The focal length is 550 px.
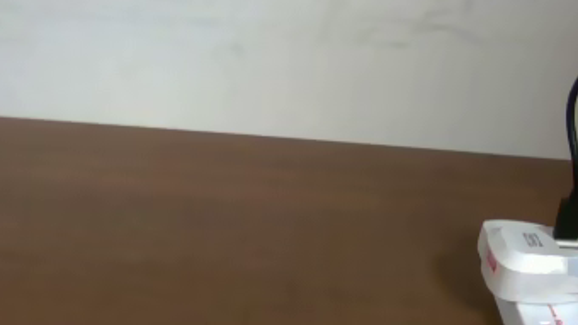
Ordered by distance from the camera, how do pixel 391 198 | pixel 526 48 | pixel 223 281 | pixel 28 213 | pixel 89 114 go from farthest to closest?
pixel 89 114
pixel 526 48
pixel 391 198
pixel 28 213
pixel 223 281

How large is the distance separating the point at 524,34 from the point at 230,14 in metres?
0.297

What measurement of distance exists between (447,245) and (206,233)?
0.647 feet

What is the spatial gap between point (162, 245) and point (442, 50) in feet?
1.144

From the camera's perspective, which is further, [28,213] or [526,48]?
[526,48]

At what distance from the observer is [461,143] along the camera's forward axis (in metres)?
0.626

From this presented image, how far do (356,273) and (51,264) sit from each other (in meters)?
0.227

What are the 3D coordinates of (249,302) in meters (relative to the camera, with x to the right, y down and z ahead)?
(-0.028, 0.096, 0.375)

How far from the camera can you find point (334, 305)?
0.378 m

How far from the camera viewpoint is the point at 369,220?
0.483 meters

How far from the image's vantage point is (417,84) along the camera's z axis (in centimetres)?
59.9

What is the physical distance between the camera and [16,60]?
2.016 feet

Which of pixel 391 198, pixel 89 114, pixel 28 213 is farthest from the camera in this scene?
pixel 89 114

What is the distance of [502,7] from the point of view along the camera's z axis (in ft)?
1.837

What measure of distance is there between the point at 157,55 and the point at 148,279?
0.974ft

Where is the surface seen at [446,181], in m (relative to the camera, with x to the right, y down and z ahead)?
(0.156, 0.019, 0.561)

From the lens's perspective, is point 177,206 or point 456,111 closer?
point 177,206

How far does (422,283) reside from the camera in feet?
1.334

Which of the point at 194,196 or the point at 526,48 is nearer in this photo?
the point at 194,196

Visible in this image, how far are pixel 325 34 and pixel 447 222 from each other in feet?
0.753

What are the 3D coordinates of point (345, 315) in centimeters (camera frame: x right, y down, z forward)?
(3.8, 10.3, 36.9)

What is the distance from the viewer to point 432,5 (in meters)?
0.564

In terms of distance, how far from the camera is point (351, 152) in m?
0.613
